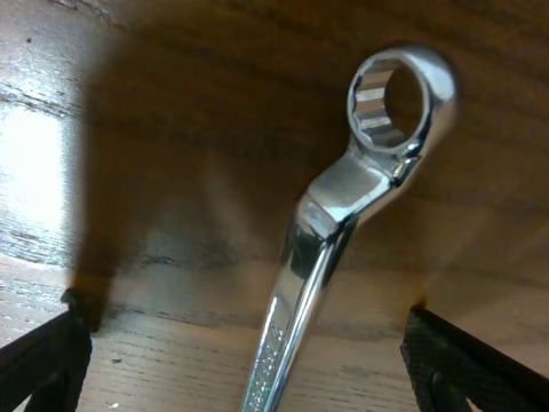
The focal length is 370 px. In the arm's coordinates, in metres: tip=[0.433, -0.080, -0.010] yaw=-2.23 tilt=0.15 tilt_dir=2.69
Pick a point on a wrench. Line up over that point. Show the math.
Wrench: at (363, 182)
Spot straight below the gripper: (242, 332)
Gap right in the picture ~ 0.021 m
Gap up in the picture ~ 0.048 m
Picture right, in the arm's axes = (cos(yaw), sin(yaw)) = (cos(-2.23), sin(-2.23)) = (-0.612, -0.790)
Picture up, in the arm's axes = (-sin(yaw), cos(yaw)) = (0.790, -0.612)
Move = gap right * picture right + gap up * picture up = 0.021 * (-0.612, -0.790) + 0.048 * (0.790, -0.612) = (0.025, -0.046) m
Goal = tip + move = (0.433, -0.080) + (0.025, -0.046) = (0.458, -0.126) m
Length of the move = sqrt(0.025**2 + (-0.046)**2) = 0.052 m
Lined up before the move (within 0.02 m)? 0.052 >= 0.02, so no
